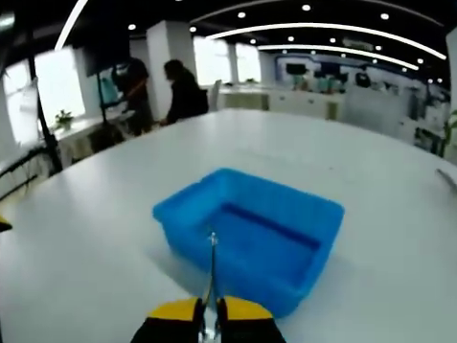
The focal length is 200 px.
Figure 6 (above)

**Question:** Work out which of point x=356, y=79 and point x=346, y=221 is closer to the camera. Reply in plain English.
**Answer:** The nearer one is point x=346, y=221.

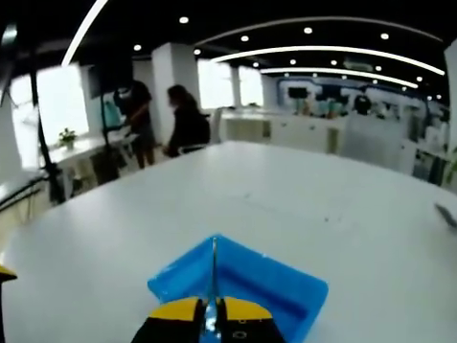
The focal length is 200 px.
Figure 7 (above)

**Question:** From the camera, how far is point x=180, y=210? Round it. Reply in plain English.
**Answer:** I'd say 18in.

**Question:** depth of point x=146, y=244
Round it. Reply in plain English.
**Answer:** Somewhere near 13in.

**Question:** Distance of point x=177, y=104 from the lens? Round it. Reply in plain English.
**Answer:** About 69in from the camera.

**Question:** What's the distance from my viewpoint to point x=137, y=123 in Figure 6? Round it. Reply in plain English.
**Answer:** 91in.

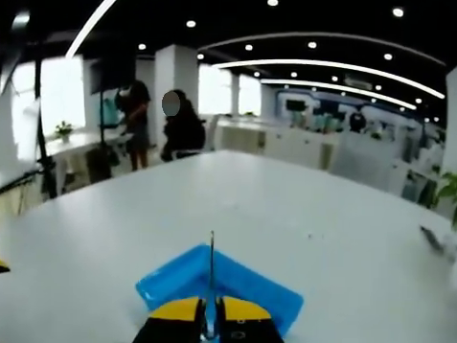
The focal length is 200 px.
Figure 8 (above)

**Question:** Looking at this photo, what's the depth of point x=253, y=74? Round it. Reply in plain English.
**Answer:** Looks like 215in.

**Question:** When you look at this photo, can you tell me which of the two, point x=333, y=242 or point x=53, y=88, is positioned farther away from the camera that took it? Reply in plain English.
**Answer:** Point x=53, y=88 is the more distant one.

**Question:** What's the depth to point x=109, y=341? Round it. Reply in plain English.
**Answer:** About 6in from the camera.

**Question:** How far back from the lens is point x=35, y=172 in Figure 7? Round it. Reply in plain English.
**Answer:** It's roughly 17in from the lens.

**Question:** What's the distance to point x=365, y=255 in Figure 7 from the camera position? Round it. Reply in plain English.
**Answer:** Its depth is about 11in.

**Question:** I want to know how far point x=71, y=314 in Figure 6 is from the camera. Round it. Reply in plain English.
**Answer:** 5in.

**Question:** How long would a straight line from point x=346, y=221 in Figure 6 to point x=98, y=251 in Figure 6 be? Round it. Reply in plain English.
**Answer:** The distance is about 13in.

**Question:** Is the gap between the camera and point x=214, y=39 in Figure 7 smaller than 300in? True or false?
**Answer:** true

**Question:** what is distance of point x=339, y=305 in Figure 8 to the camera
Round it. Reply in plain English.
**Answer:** Somewhere near 9in.

